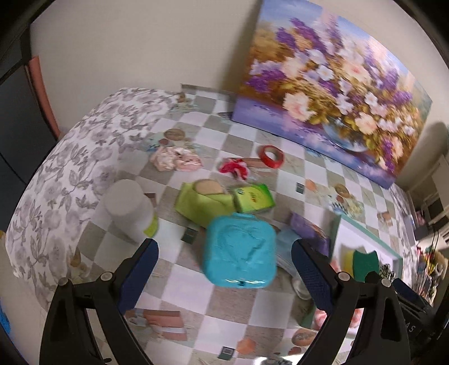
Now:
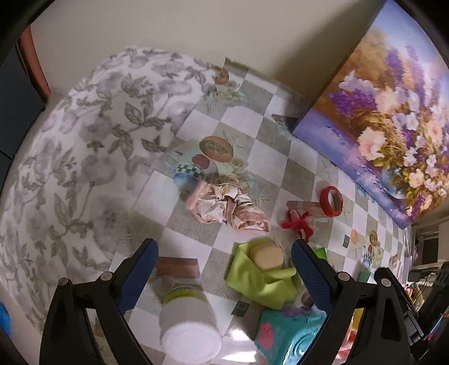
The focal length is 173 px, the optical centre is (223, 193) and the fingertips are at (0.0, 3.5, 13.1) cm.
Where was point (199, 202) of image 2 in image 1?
[157, 156]
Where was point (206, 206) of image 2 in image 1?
[161, 157]
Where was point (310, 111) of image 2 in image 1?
[238, 99]
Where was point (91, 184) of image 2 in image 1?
[96, 161]
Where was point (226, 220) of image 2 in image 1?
[175, 166]
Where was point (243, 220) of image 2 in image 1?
[183, 160]
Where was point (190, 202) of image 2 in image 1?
[152, 157]
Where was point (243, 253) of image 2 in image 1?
[187, 186]
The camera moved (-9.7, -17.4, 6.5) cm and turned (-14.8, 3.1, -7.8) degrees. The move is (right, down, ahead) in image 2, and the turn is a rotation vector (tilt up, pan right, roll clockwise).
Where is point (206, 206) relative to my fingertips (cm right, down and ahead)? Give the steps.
Same point in image 1: (161, 157)
Lens distortion: small
With the camera's turn undone = (161, 157) rotated by (14.8, -3.1, 7.8) degrees = (153, 95)
Shift in y = 95 - 206 = -111 px
Pixels from centre = 95 - 193 = -98 px
Depth = (focal length * move down - pixels from centre * move ahead) / shift = (173 * (-17.4) - (-98) * 6.5) / (-111) = (-3010.2 - (-637)) / (-111) = -2373.2 / (-111) = 21.4 cm
Right of the camera = (x - centre x) * depth / focal length = (206 - 223) * 21.4 / 173 = -2.1 cm
Down from the camera = (y - centre y) * depth / focal length = (206 - 193) * 21.4 / 173 = 1.6 cm
Offset = (right, down, depth) - fingertips = (-2.1, 1.6, 21.4) - (0.0, 3.5, 13.1) = (-2.1, -1.9, 8.3) cm
Would closing now pinch that exact spot? no
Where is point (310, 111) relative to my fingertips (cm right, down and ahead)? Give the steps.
Same point in image 1: (238, 99)
Lens distortion: noticeable, but triangulation still works here
With the camera's turn undone = (238, 99) rotated by (14.8, -3.1, 7.8) degrees = (249, 34)
Shift in y = 34 - 111 = -77 px
Pixels from centre = 34 - 193 = -159 px
Depth = (focal length * move down - pixels from centre * move ahead) / shift = (173 * (-17.4) - (-159) * 6.5) / (-77) = (-3010.2 - (-1033.5)) / (-77) = -1976.7 / (-77) = 25.7 cm
Right of the camera: about 15.6 cm
Down from the camera: about -14.8 cm
Offset = (right, down, depth) - fingertips = (15.6, -14.8, 25.7) - (0.0, 3.5, 13.1) = (15.6, -18.3, 12.6) cm
Would closing now pinch that exact spot? no
